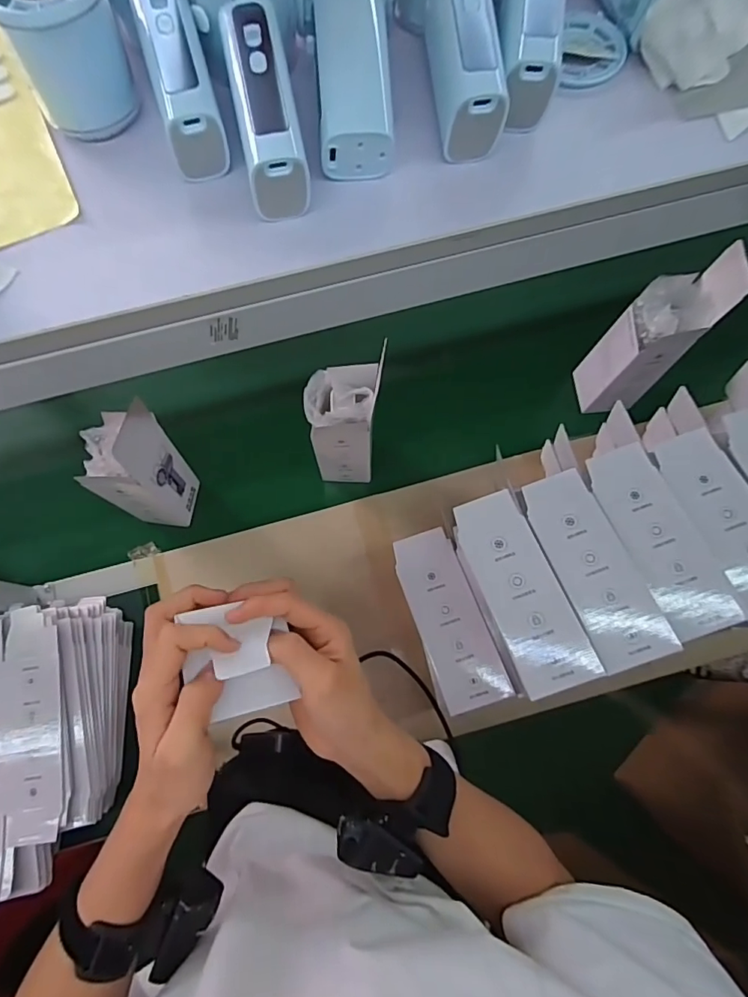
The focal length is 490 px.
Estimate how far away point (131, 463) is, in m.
0.59
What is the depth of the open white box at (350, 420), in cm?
63.5
